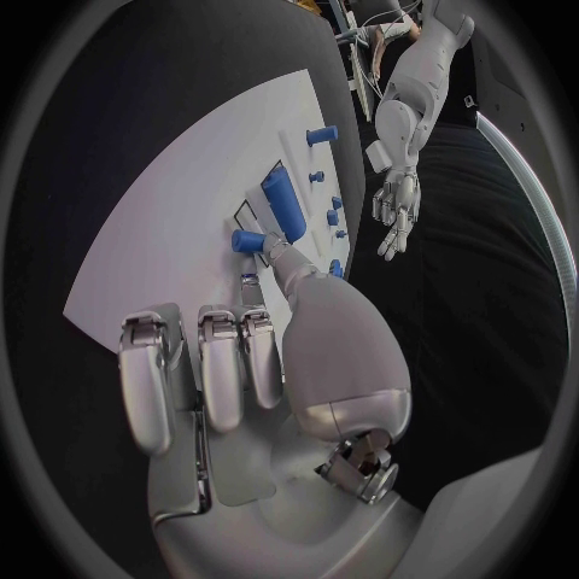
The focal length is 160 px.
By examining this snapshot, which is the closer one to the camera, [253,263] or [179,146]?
[179,146]

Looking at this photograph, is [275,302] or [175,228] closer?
[175,228]

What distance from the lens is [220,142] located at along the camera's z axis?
0.109 m

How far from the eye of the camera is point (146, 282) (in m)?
0.084

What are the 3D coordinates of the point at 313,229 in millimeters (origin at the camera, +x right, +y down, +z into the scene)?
(44, -75, 248)

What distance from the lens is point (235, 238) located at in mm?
126

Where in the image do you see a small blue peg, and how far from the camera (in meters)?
(247, 240), 0.129 meters

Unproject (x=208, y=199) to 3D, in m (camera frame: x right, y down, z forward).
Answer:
(-0.061, -0.056, 0.112)

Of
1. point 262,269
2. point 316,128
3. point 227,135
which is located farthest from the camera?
point 316,128

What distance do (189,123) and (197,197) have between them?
0.050 metres

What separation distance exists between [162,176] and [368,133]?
2.068 meters

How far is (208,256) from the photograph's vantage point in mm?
120

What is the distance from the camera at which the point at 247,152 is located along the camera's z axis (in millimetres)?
132

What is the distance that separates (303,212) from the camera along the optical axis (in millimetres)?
219

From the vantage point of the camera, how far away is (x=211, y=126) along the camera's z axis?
0.326ft

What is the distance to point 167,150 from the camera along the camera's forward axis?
0.079 metres

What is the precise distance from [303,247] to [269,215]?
7.8 cm

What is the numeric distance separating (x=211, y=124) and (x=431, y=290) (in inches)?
38.13
